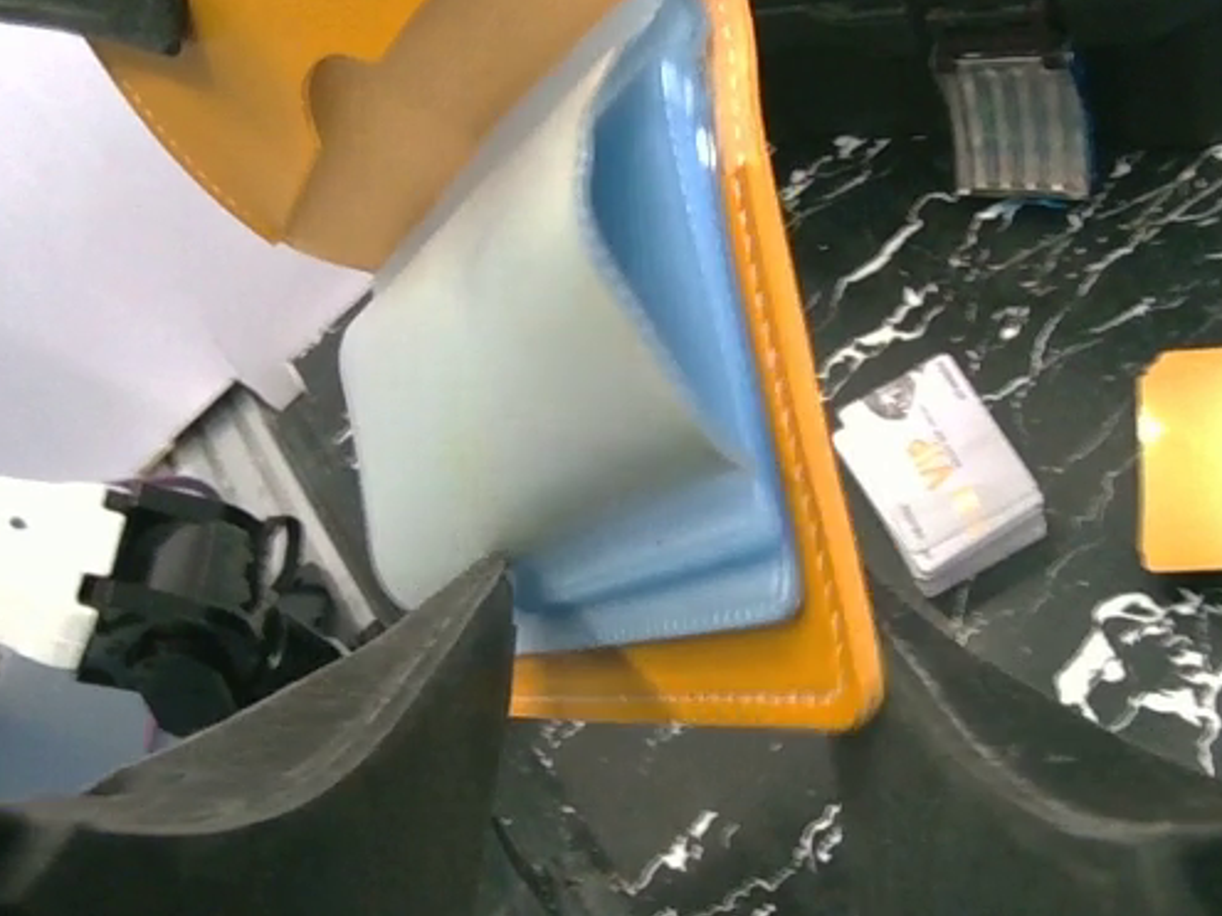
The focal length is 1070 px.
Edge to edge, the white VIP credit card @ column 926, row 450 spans 2.3 inches.
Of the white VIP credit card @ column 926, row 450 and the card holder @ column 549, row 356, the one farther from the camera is the white VIP credit card.
